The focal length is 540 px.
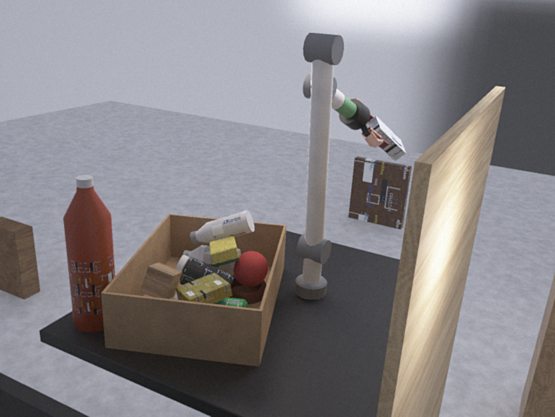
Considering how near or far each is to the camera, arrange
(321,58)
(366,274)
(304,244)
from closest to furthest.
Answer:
(321,58)
(304,244)
(366,274)

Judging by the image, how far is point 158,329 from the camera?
1014mm

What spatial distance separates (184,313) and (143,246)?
0.26m

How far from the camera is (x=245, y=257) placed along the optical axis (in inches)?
48.04

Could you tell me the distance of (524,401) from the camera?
1.90m

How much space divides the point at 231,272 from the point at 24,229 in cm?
156.0

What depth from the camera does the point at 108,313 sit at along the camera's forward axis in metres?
1.01

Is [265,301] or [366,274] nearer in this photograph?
[265,301]

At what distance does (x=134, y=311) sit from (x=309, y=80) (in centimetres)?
63.7

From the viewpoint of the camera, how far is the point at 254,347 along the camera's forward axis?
3.289 feet

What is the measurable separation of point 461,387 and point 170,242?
138.8 cm

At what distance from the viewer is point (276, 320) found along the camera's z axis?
1165 millimetres

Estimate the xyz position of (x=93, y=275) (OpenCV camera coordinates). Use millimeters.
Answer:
(-355, 129, 1047)

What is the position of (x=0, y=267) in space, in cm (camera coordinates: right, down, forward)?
(-130.9, 28.0, 256.7)

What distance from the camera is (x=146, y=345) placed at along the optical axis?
3.385 feet

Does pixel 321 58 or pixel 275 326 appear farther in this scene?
pixel 275 326

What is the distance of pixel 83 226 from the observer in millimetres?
1006
